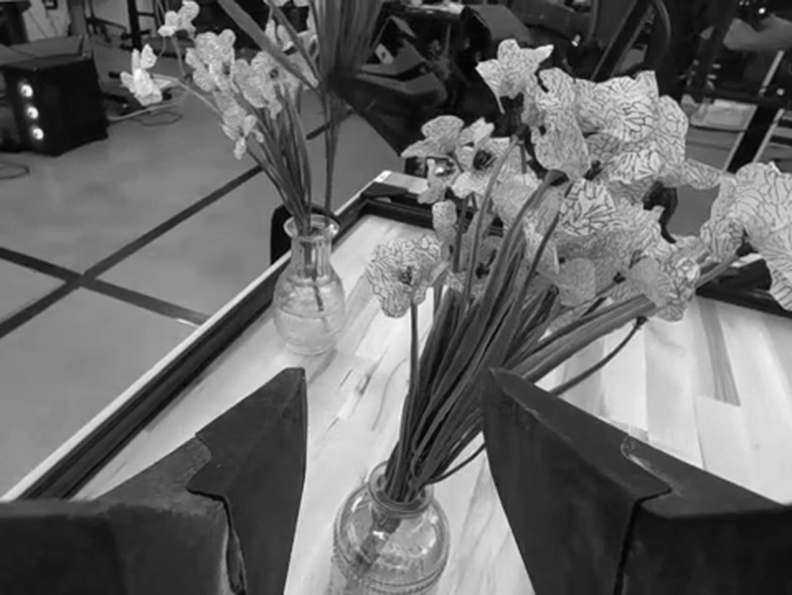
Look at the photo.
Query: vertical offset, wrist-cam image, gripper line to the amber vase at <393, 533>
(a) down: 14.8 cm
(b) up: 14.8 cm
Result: (a)
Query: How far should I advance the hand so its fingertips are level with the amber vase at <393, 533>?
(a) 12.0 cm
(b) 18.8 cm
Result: (a)
